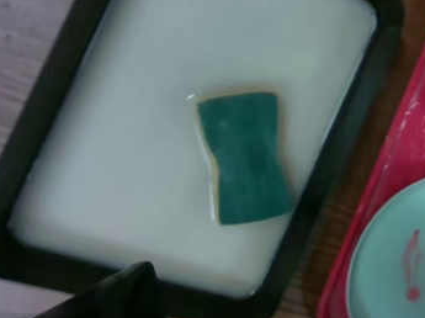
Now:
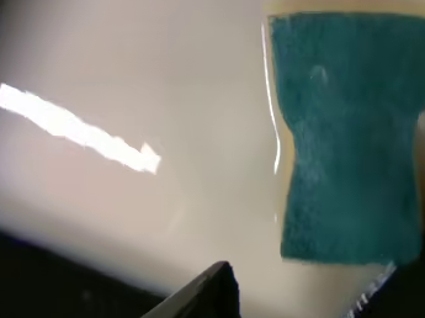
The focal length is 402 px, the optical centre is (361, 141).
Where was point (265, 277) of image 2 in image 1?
[210, 255]
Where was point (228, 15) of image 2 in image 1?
[168, 110]
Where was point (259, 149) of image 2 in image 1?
[194, 176]
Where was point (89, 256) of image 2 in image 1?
[100, 261]
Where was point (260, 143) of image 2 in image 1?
[194, 172]
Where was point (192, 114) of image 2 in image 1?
[155, 163]
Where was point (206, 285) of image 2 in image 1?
on the gripper
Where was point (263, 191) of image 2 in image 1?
[200, 200]
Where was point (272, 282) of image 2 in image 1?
[215, 257]
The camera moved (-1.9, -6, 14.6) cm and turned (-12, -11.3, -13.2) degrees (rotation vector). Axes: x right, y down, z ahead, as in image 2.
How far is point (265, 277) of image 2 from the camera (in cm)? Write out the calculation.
Same point in image 1: (210, 255)
Lens distortion: small
With the camera's turn undone = (210, 255) rotated by (12, 11.3, 13.2) degrees = (287, 139)
Parallax in y = 139 - 277 = -138 px
Pixels from centre = 139 - 141 = -2 px
Depth = (focal length * move down - pixels from centre * move ahead) / parallax = (402 * (-6) - (-2) * 14.6) / (-138) = (-2412 - (-29.2)) / (-138) = -2382.8 / (-138) = 17.3 cm
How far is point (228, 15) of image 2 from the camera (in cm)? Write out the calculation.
Same point in image 1: (168, 110)
Lens distortion: small
With the camera's turn undone = (168, 110) rotated by (12, 11.3, 13.2) degrees = (272, -6)
Parallax in x = 272 - 228 = 44 px
Pixels from centre = 272 - 361 = -89 px
Depth = (focal length * move right - pixels from centre * move ahead) / parallax = (402 * (-1.9) - (-89) * 14.6) / 44 = (-763.8 - (-1299.4)) / 44 = 535.6 / 44 = 12.2 cm
